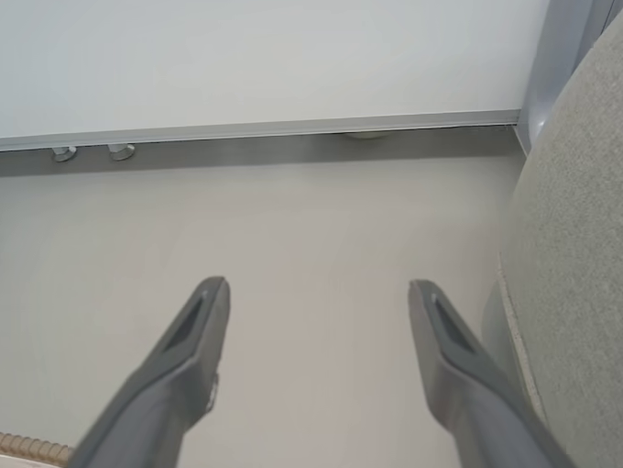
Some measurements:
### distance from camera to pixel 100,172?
about 66.2 centimetres

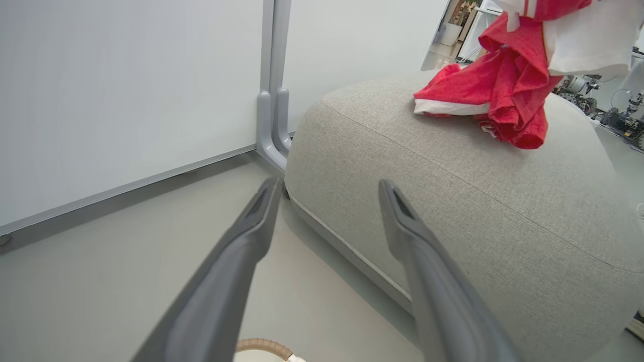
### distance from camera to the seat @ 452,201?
about 31.9 centimetres

